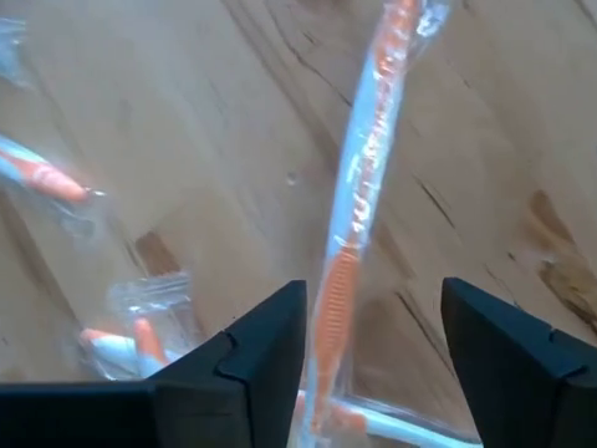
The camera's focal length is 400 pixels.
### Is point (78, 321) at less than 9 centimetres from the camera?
No

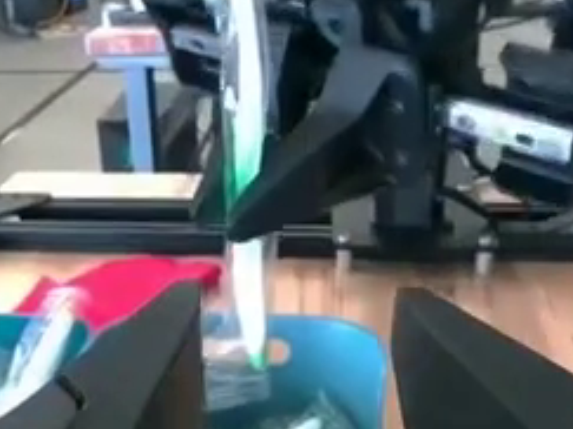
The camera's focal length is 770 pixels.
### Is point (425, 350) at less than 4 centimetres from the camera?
No

